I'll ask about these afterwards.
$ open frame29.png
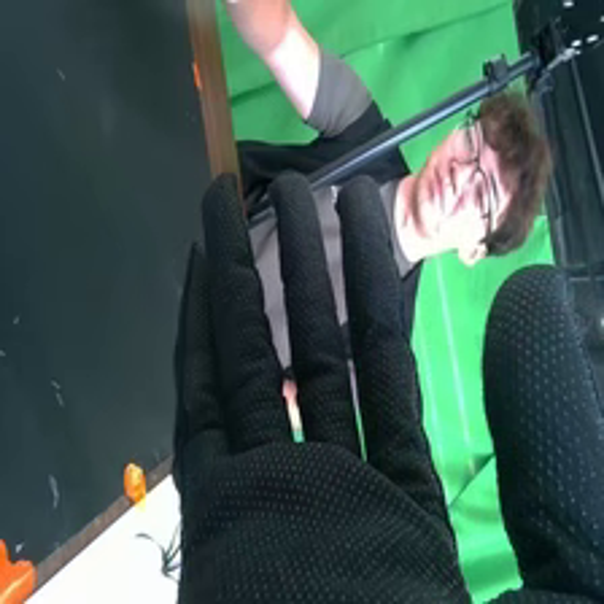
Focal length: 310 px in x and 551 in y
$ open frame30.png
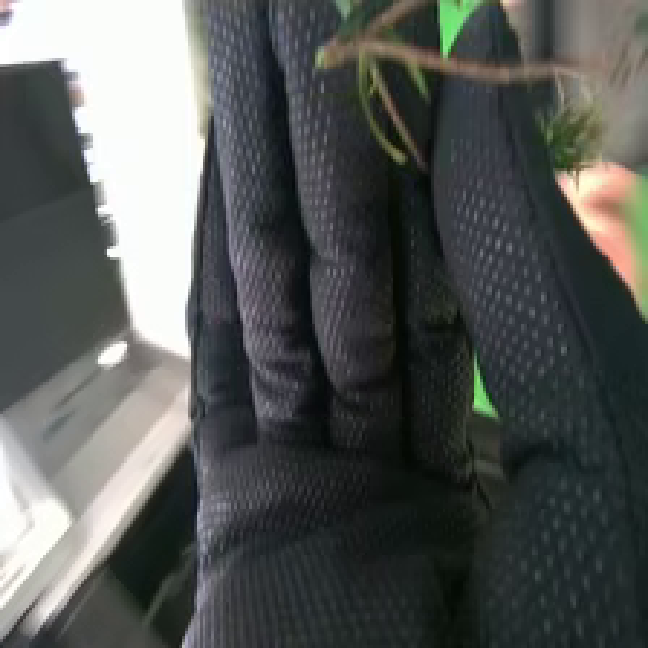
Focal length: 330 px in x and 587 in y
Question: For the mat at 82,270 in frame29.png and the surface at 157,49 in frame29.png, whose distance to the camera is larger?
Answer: the surface at 157,49 in frame29.png

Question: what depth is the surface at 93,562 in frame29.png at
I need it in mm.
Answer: approximately 179 mm

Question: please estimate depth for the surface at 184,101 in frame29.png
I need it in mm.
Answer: approximately 387 mm

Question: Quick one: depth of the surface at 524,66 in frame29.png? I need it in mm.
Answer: approximately 500 mm

